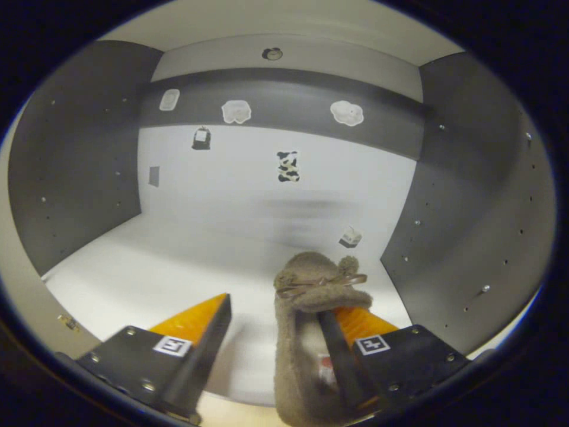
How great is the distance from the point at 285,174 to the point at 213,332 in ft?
0.756

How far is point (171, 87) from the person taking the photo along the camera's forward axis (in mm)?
210

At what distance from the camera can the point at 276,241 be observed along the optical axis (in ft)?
0.999

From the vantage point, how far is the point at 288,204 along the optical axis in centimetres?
28.0

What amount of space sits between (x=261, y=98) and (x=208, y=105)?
0.080 metres

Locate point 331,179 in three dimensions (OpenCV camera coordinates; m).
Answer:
(0.066, -0.055, 0.260)

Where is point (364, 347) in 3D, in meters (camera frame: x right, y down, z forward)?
(0.039, 0.070, 0.062)

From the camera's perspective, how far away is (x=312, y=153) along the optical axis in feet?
0.814

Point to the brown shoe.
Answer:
[312,332]

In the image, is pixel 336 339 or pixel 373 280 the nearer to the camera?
pixel 336 339

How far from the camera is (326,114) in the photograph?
0.736 ft

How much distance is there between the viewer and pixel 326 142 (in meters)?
0.240

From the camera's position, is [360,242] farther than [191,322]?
Yes

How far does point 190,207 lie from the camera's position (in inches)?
11.60

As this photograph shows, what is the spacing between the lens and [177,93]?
8.50 inches

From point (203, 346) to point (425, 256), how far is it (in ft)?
0.818

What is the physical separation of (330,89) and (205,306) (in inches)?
12.39

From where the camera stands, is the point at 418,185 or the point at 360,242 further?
the point at 360,242
